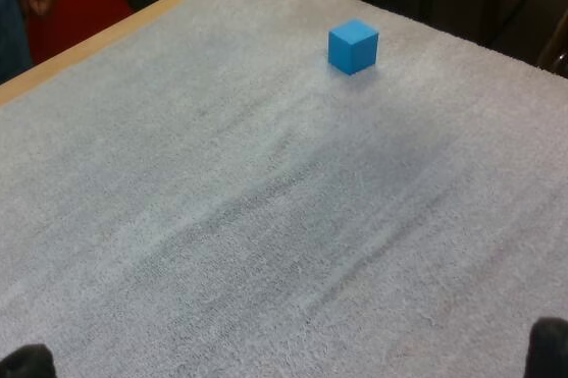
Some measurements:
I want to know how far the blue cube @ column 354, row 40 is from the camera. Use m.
Looks like 0.680 m.
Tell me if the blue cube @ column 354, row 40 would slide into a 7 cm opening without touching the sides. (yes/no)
Yes
